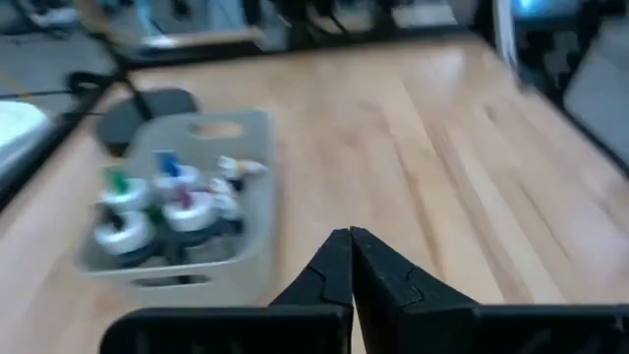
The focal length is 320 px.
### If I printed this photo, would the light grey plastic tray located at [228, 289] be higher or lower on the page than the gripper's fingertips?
lower

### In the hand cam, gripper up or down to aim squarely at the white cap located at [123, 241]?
down

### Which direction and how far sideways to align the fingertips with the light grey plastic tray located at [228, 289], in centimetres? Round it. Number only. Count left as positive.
8

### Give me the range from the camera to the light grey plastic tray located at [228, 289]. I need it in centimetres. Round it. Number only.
25

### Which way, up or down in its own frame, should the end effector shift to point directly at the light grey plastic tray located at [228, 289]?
down

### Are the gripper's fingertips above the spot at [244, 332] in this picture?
yes

